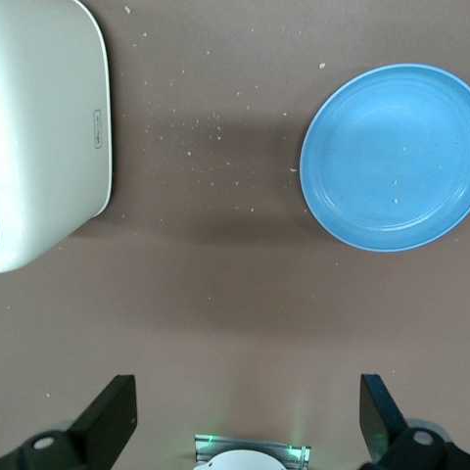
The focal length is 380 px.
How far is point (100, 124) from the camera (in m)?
0.379
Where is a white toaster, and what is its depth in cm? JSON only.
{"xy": [33, 121], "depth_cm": 28.0}
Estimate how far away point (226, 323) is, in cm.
52.5
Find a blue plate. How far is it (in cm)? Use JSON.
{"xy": [398, 156], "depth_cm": 40.8}
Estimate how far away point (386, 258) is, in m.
0.468
